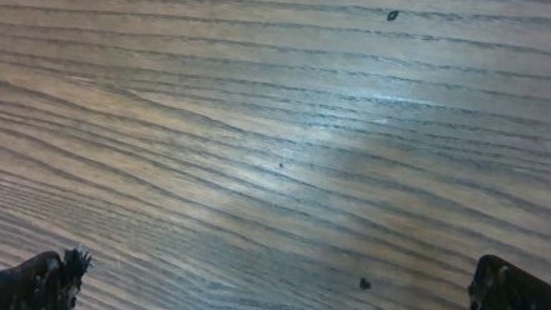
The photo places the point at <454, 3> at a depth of 16 cm.
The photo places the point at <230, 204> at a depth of 18 cm.
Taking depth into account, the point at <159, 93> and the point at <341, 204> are 9 cm apart.
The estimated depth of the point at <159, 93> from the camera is 18 cm.
